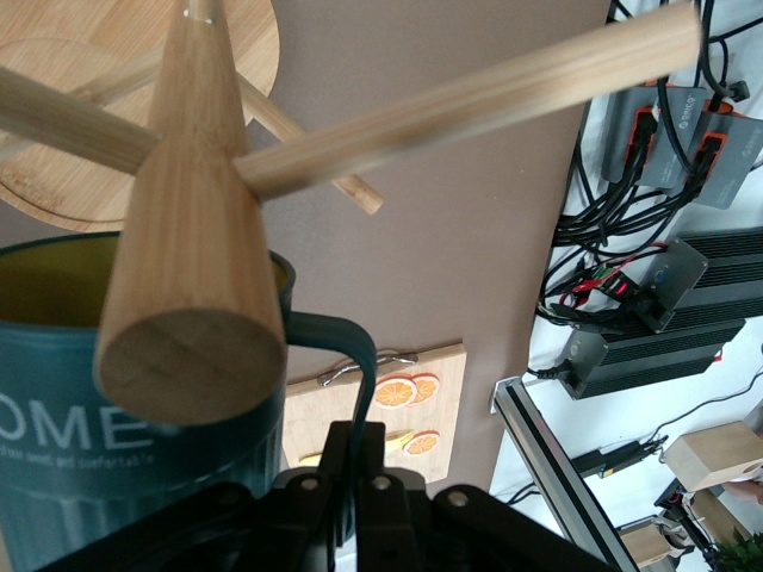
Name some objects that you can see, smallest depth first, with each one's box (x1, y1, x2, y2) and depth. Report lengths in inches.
round wooden board: [0, 0, 279, 232], 10.2 in
gray electronic box: [602, 86, 707, 188], 16.3 in
gray electronic box: [664, 112, 763, 210], 16.6 in
wooden cutting board: [283, 343, 466, 483], 21.3 in
black power supply: [635, 228, 763, 332], 21.4 in
orange slice: [374, 377, 417, 409], 21.8 in
orange slice: [409, 373, 440, 406], 22.4 in
black power supply: [553, 316, 745, 399], 24.3 in
orange slice: [403, 430, 440, 456], 26.2 in
wooden box: [664, 422, 763, 491], 40.4 in

